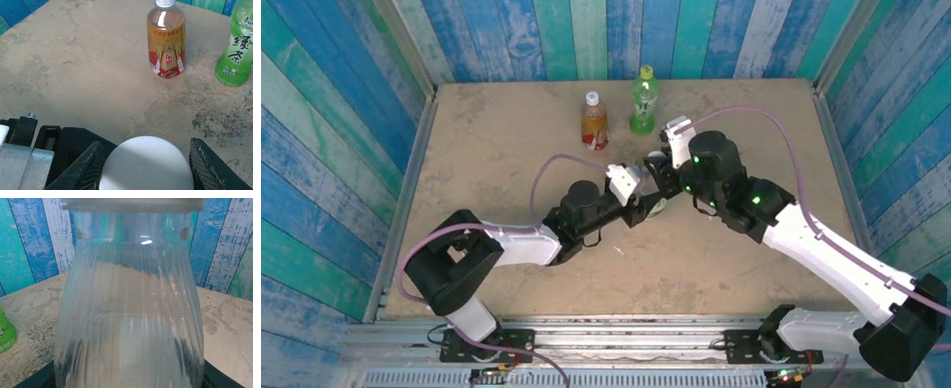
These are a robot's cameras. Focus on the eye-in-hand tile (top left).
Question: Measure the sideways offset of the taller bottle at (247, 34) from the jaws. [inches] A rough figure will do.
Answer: 6 in to the right

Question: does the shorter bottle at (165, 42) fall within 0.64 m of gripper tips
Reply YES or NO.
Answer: YES

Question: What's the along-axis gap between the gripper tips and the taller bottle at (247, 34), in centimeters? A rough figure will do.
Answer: 23 cm

